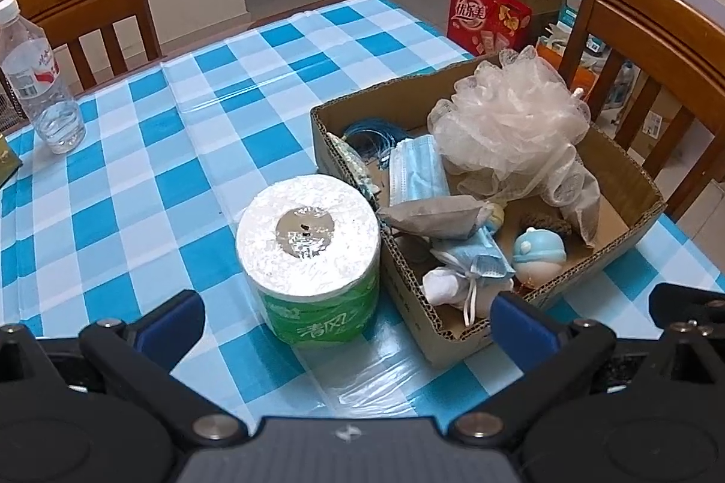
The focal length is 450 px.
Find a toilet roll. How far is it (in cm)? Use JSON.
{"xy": [307, 251], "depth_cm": 29.0}
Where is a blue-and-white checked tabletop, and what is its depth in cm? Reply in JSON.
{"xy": [125, 170], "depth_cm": 48.6}
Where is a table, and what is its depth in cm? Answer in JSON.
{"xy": [173, 121], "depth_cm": 53.8}
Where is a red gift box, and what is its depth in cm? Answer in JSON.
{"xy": [485, 18], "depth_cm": 176.6}
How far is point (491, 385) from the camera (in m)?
0.32
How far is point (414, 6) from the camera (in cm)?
229.1
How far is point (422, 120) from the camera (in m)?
0.49
